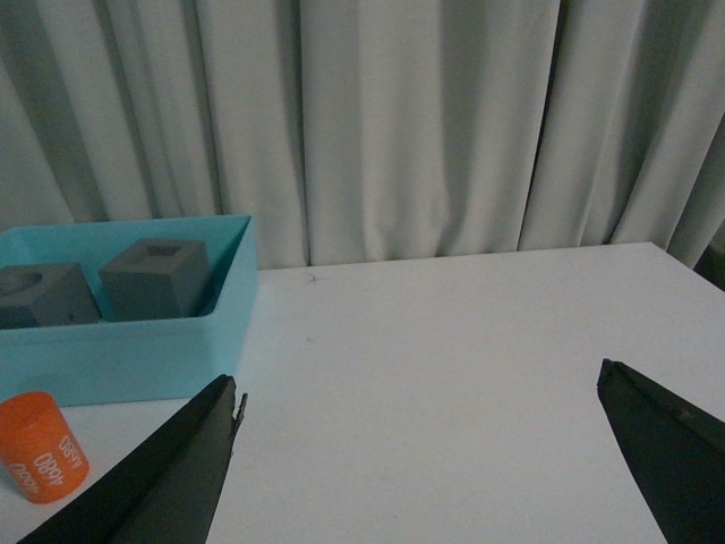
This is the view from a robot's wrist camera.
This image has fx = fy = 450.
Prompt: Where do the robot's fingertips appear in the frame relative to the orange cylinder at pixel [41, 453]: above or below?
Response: Above.

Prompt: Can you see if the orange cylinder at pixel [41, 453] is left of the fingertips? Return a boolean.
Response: True

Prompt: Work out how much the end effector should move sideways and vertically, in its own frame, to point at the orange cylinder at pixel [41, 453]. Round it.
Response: Left: 10in / down: 9in.

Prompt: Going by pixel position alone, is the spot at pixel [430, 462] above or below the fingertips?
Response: Below.

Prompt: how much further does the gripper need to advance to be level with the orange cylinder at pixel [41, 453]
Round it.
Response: 6in.

